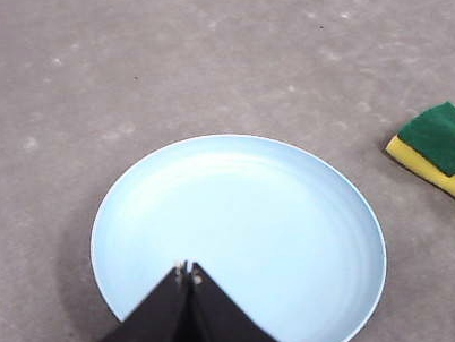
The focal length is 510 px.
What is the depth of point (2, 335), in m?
0.332
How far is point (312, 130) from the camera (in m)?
0.470
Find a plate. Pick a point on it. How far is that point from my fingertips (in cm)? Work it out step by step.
Where the fingertips would meet: at (187, 280), depth ≈ 13.3 cm
Plate: at (273, 221), depth ≈ 38.9 cm
Ahead = object depth - fingertip depth = 38.9 - 13.3 = 25.6 cm
Right of the fingertips ≈ 6.5 cm
Down from the fingertips ≈ 0.7 cm
Distance = √(ahead² + right² + down²) = √(25.6² + 6.5² + 0.7²) = 26.4 cm
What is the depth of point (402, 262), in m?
0.372
